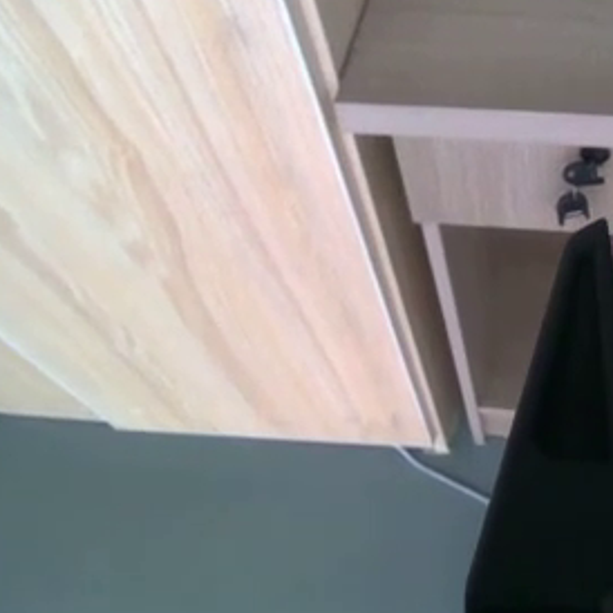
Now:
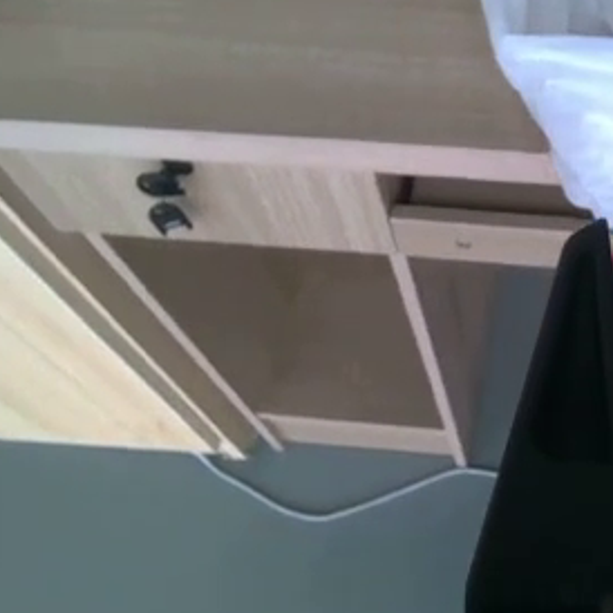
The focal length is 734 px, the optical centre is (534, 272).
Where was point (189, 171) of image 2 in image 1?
[604, 158]
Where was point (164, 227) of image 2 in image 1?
[565, 216]
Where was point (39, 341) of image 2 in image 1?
[327, 335]
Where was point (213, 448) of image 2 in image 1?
[430, 441]
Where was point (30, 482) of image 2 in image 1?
[233, 478]
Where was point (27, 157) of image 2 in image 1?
[437, 145]
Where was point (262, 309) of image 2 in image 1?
[485, 302]
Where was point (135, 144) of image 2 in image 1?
[579, 132]
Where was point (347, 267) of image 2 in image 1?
[541, 259]
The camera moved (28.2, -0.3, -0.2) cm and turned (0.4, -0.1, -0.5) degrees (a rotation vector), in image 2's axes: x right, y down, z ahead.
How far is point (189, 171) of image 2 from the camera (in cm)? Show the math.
Same point in image 1: (604, 158)
Lens distortion: small
Corrected for the turn = (604, 158) rotated by (-0.4, 0.1, 0.5) degrees = (606, 164)
Parallax in x = 606 - 189 = 417 px
Pixels from centre = 606 - 534 = 72 px
Depth = (focal length * move right - pixels from centre * move ahead) / parallax = (734 * 28.2 - 72 * (-0.2)) / 417 = (20698.8 - (-14.4)) / 417 = 20713.2 / 417 = 49.7 cm
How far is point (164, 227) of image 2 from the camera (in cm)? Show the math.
Same point in image 1: (565, 216)
Lens distortion: small
Corrected for the turn = (565, 216) rotated by (-0.4, 0.1, 0.5) degrees = (567, 221)
Parallax in x = 567 - 164 = 403 px
Pixels from centre = 567 - 534 = 33 px
Depth = (focal length * move right - pixels from centre * move ahead) / parallax = (734 * 28.2 - 33 * (-0.2)) / 403 = (20698.8 - (-6.6)) / 403 = 20705.4 / 403 = 51.4 cm
